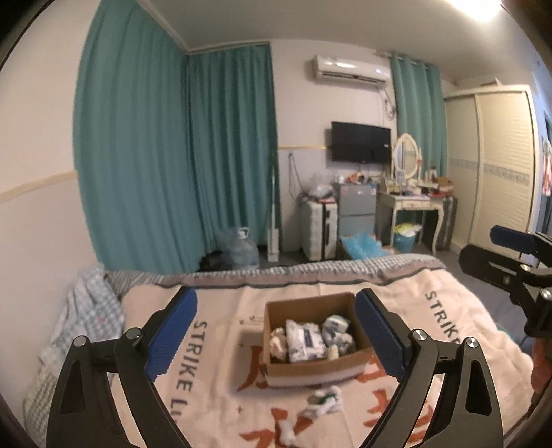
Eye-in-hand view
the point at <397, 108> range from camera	6.2 ft
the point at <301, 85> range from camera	6.1 ft
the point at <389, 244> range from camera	6.6 ft
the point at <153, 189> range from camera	4.3 ft
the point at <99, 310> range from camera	1.5 ft
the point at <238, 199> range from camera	7.6 ft
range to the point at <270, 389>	1.2 ft
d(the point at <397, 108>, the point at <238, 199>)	7.2 ft
